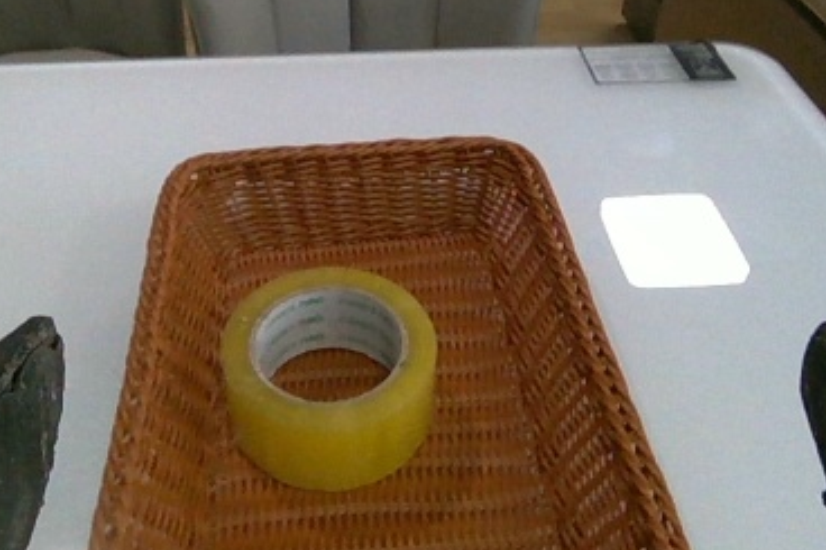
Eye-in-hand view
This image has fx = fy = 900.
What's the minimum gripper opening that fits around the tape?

10.4 centimeters

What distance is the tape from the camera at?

42.9 centimeters

